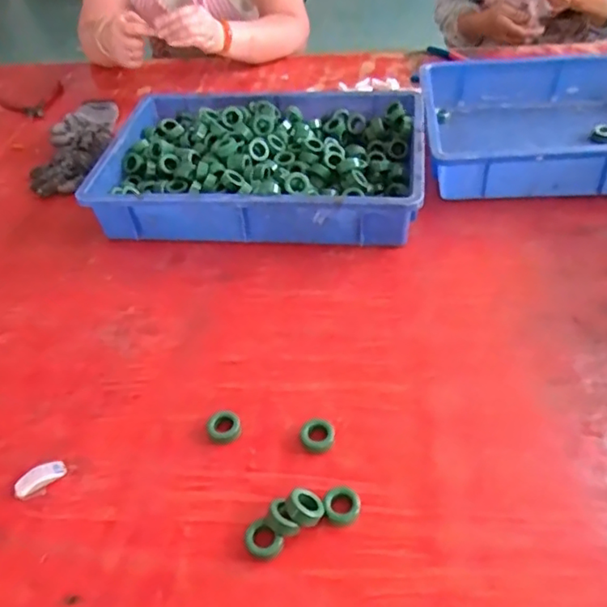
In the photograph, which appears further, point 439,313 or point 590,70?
point 590,70

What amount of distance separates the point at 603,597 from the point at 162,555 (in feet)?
1.11

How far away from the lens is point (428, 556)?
1.514 ft

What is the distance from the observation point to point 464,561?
1.500ft

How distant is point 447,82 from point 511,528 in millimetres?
718

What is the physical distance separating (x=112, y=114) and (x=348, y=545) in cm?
87.7

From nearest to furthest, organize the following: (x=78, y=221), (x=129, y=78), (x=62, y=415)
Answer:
1. (x=62, y=415)
2. (x=78, y=221)
3. (x=129, y=78)

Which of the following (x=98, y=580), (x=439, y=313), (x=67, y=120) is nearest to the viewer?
(x=98, y=580)

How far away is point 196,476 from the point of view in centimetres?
53.1

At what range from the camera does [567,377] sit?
566 mm

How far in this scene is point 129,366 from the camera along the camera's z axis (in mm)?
630

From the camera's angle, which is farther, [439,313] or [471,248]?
[471,248]

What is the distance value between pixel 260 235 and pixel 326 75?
0.52 metres

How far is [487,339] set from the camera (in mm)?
612

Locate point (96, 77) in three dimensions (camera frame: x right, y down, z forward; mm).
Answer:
(-409, -447, 1156)

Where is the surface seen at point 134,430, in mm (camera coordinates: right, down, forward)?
(-166, 126, 576)

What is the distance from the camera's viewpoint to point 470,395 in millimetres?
569

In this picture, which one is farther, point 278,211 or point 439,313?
point 278,211

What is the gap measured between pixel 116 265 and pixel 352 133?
0.39 metres

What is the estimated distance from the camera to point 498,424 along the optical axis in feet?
1.78

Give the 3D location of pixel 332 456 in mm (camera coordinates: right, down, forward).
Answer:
(26, 138, 530)

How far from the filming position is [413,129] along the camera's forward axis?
0.80 meters

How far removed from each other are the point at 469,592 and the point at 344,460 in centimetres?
14.4
